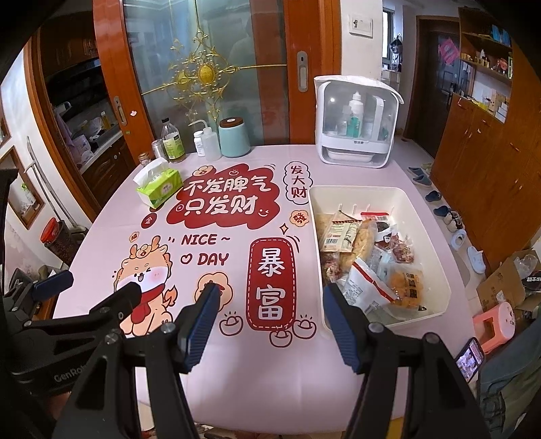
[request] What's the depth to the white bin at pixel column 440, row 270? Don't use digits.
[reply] twenty-eight centimetres
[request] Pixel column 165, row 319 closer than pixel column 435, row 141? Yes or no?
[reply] yes
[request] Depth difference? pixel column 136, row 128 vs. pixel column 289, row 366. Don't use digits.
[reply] forty-two centimetres
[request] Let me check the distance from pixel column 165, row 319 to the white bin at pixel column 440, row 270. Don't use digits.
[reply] fifty-four centimetres
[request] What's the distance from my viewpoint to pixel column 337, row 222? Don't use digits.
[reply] forty-one centimetres
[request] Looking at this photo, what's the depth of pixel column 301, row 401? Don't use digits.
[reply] twenty-five centimetres
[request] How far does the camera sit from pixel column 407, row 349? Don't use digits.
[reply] six centimetres
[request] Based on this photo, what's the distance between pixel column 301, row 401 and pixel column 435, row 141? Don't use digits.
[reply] three hundred twenty-two centimetres
